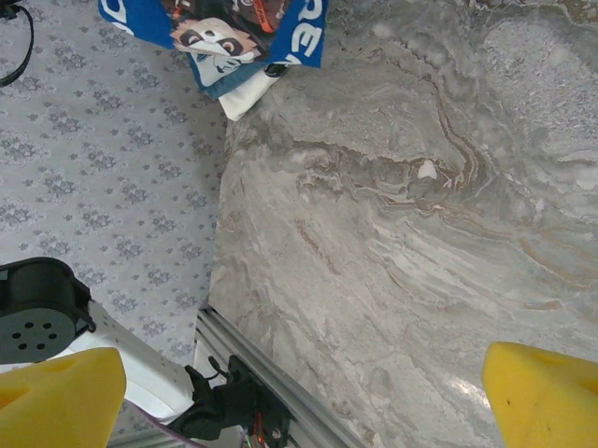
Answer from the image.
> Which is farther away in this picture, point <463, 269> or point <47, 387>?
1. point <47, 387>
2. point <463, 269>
2
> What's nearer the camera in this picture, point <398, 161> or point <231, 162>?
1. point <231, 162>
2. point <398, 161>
2
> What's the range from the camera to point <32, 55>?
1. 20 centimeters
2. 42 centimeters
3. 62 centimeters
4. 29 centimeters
3
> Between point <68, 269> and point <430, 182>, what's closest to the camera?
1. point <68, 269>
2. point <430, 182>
2
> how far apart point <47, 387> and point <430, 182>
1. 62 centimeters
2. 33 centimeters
2
